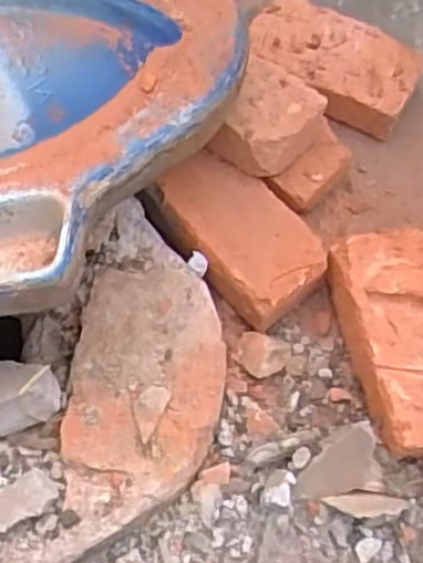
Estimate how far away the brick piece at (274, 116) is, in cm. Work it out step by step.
Edges: (292, 75), (246, 174)
Actual span ≈ 8.7 cm
Span in pixels = √((292 − 246)² + (174 − 75)²) = 109 px
Focal length ≈ 710 px
Depth = focal length × actual span ÷ span in pixels = 710 × 8.7 ÷ 109 = 56.7 cm
